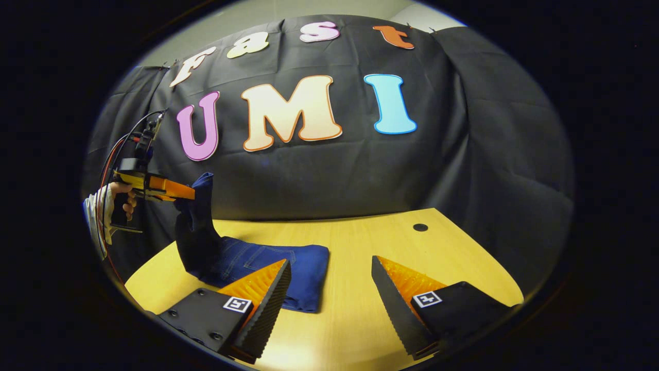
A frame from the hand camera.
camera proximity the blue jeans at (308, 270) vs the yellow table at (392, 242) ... the blue jeans
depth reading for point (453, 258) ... 320 millimeters
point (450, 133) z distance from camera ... 533 millimeters
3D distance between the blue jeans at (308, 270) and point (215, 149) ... 620 millimeters
